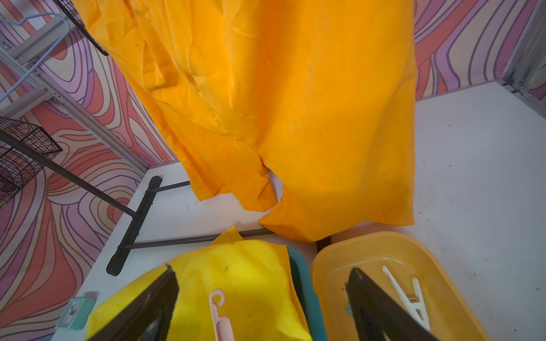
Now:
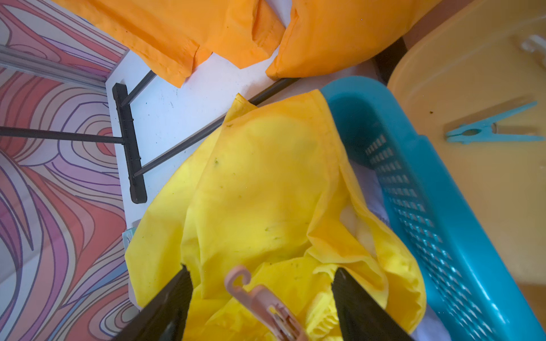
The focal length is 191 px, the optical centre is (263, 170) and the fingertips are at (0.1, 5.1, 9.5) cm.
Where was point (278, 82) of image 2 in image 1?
[263, 229]
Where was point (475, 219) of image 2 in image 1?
out of view
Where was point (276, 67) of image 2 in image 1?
[265, 220]
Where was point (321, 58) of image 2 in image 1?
[288, 229]
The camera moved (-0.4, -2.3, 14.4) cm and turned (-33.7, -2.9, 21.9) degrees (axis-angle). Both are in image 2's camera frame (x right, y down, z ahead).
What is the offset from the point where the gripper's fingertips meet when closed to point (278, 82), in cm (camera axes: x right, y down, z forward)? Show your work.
Match in image 1: (263, 229)
Lens distortion: small, but non-square pixels can throw off triangulation
Depth ~ 27.2 cm
Right of the camera ~ 2.1 cm
Down from the camera ~ -11.7 cm
Offset = (right, down, depth) - fingertips = (2.1, -11.7, 27.2) - (0.1, 5.1, 9.5) = (2.0, -16.8, 17.7) cm
Between the fingers? no
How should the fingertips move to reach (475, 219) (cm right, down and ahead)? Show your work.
Match in image 1: out of view, so can't triangulate
Depth ~ 10.8 cm
Right of the camera ~ 12.0 cm
Down from the camera ~ 2.6 cm
Offset = (right, down, depth) - fingertips = (12.0, 2.6, 10.8) - (0.1, 5.1, 9.5) = (11.9, -2.5, 1.3) cm
Between the fingers? no
